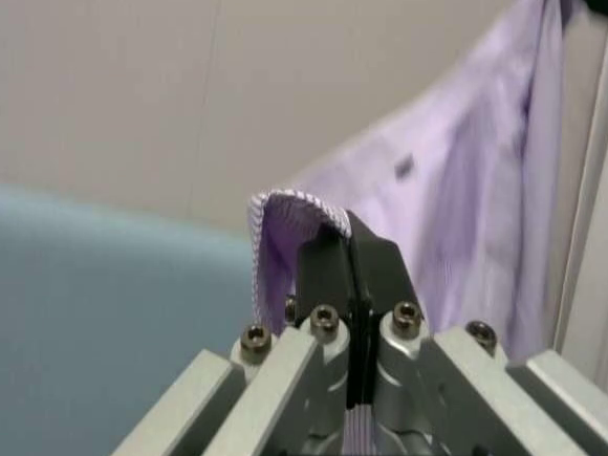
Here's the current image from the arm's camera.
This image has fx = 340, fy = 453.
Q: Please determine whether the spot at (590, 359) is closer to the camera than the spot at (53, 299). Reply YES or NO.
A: NO.
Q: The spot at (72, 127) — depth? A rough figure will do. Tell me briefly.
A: 573mm, roughly.
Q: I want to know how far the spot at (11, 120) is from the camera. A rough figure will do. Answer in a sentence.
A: That's 543mm.
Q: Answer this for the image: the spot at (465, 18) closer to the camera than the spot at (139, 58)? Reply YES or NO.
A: NO.
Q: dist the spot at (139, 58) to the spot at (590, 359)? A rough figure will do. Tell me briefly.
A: approx 1283mm
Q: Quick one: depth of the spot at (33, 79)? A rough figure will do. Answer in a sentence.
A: Its depth is about 544mm.
